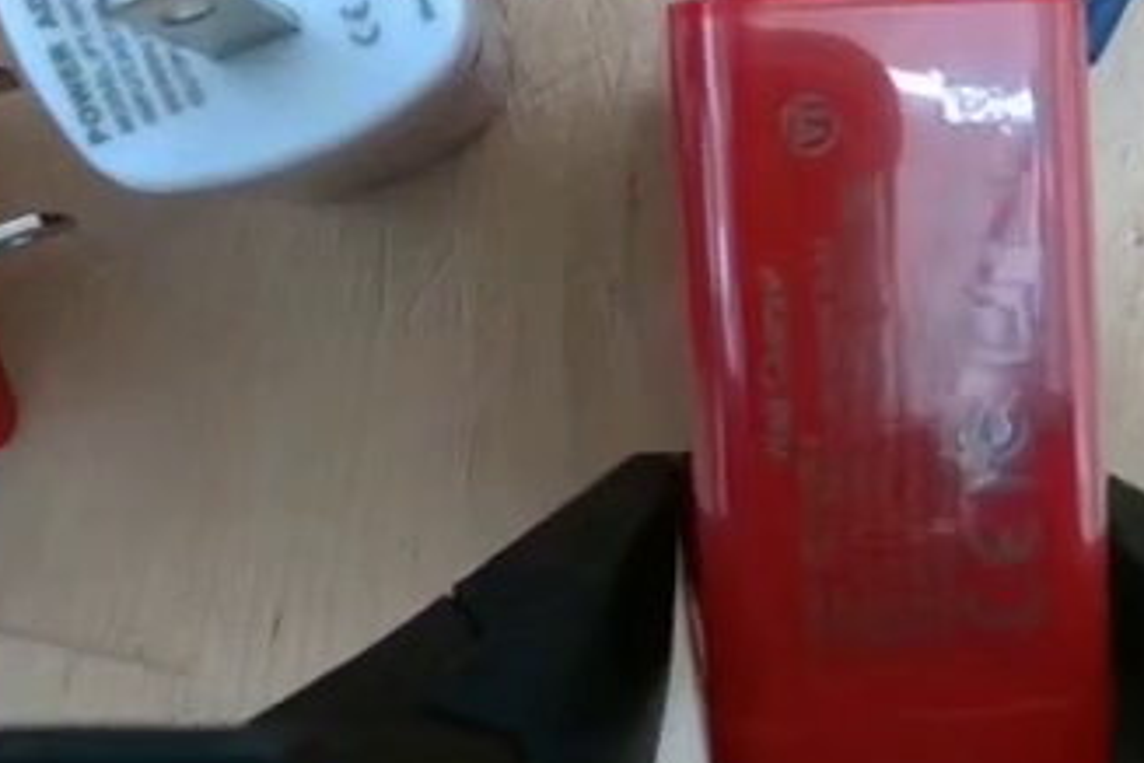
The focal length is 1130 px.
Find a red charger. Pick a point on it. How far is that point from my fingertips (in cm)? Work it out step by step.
Where the fingertips would meet: pixel (845, 492), depth ≈ 10.9 cm
Red charger: pixel (897, 383), depth ≈ 7.6 cm
Forward = object depth - fingertip depth = 7.6 - 10.9 = -3.3 cm
Right of the fingertips ≈ 0.0 cm
Down from the fingertips ≈ -1.3 cm
Distance = √(forward² + right² + down²) = √((-3.3)² + 0.0² + (-1.3)²) = 3.5 cm
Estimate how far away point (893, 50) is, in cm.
7.4
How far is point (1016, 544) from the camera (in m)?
0.076
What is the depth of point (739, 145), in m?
0.075
